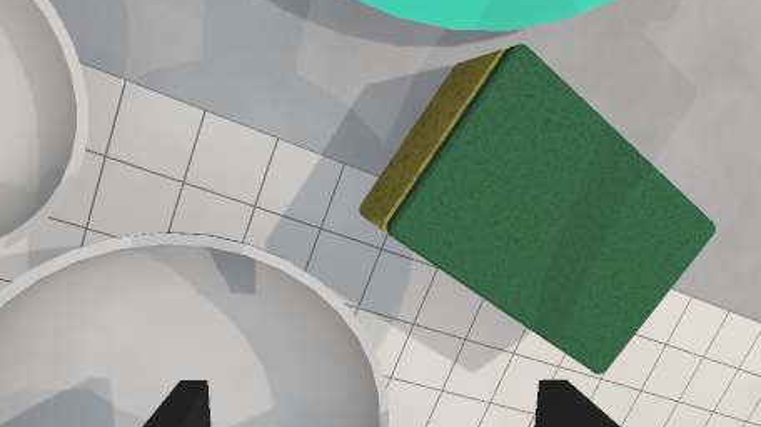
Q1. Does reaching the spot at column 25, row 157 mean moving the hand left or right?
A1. left

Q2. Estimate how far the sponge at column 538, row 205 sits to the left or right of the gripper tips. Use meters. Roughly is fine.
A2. 0.05 meters to the right

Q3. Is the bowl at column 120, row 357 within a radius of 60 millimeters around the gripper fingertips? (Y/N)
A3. N

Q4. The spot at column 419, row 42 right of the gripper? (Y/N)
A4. Y

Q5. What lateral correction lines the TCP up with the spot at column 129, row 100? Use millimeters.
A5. 76 millimeters to the left

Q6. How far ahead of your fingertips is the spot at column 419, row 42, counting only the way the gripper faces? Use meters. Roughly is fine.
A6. 0.05 meters

